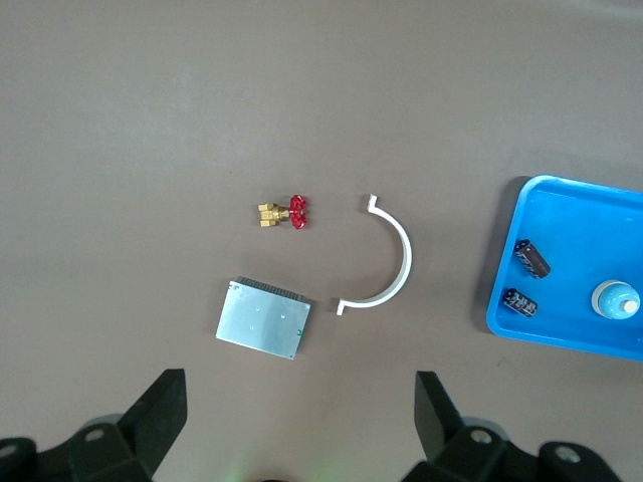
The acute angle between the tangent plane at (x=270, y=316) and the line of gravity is 89 deg.
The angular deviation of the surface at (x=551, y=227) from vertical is 90 deg.
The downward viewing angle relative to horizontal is 80 deg.
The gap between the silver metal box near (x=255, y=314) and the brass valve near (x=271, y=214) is 0.088 m.
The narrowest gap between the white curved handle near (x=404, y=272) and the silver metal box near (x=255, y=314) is 0.043 m.
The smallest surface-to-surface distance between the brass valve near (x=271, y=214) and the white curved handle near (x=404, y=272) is 0.089 m.
